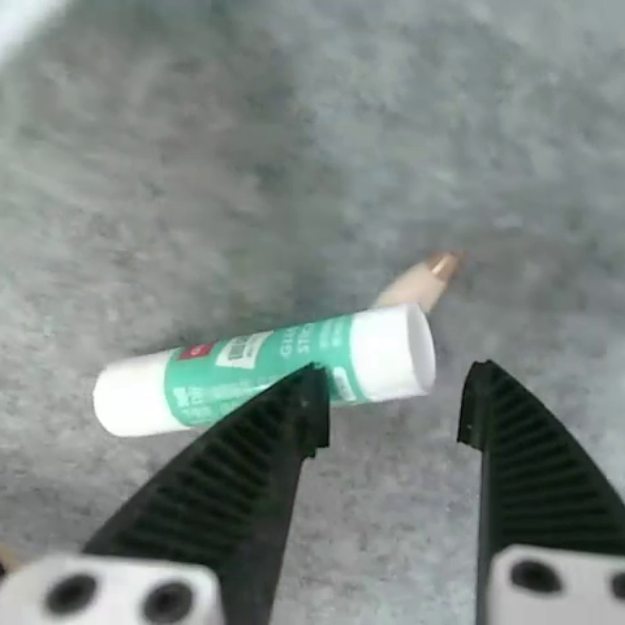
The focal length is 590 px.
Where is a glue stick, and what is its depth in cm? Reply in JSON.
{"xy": [262, 365], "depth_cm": 13.1}
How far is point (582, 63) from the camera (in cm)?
10.8
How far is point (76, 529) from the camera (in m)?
0.19
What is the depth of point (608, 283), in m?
0.13
